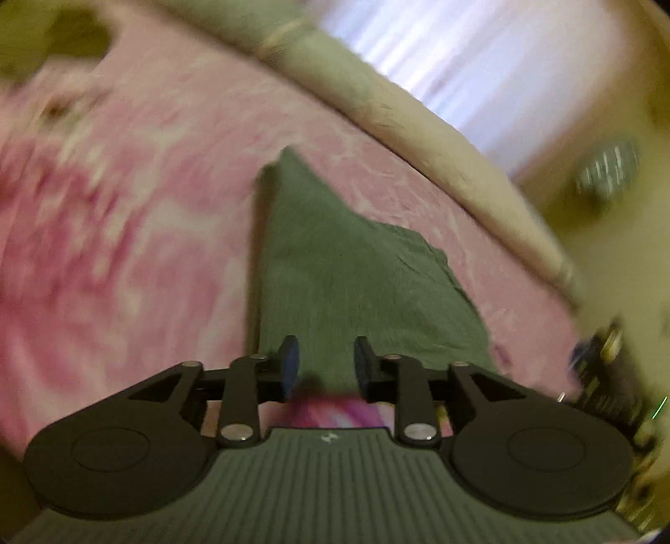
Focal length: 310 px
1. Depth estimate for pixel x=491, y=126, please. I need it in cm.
Close to 145.4 cm.
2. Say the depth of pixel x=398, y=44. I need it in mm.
The camera is 1239 mm from pixel x=398, y=44.
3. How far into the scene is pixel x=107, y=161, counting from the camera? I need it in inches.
Looks like 7.6 in.
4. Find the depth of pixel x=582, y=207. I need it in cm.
Roughly 170.3 cm from the viewpoint.
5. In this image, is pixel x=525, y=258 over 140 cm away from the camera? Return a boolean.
False
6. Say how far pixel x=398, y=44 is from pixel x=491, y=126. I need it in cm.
Close to 69.0 cm.
